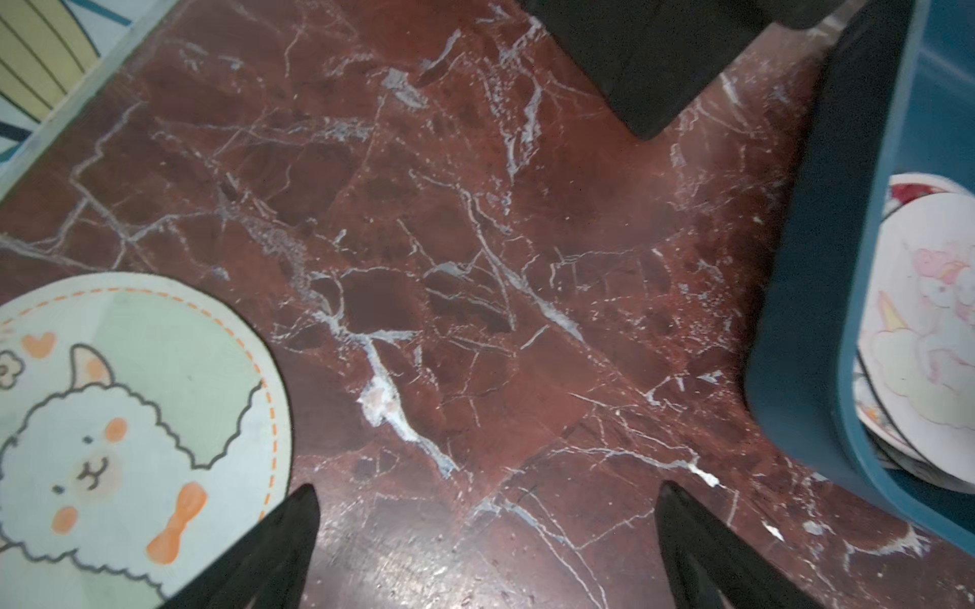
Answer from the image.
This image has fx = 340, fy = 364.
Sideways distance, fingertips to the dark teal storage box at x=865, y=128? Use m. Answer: 0.209 right
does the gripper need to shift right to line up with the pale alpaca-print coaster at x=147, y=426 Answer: nope
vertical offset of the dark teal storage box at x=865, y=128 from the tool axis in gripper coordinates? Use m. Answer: 0.084 up
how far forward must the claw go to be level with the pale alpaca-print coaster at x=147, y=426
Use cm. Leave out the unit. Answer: 6.5
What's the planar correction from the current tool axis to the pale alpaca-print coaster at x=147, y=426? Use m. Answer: 0.171 left, 0.041 down
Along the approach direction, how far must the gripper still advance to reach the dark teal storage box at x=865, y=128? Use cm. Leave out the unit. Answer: 14.6
